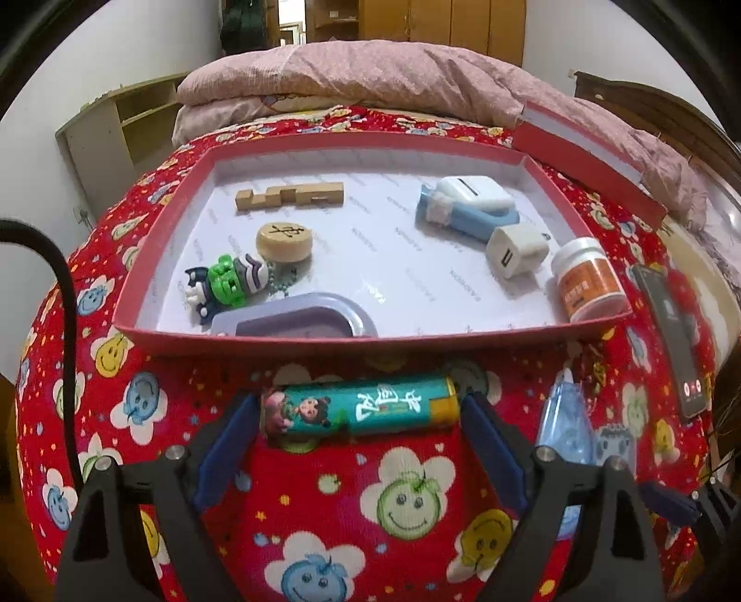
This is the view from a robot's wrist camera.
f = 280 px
Depth to the red box, please. I need it in cm. Round it.
10 centimeters
need width of the teal cartoon tube
I need it in cm. Round it.
2 centimeters
the depth at the teal cartoon tube? I need it in cm. Round it.
11 centimeters
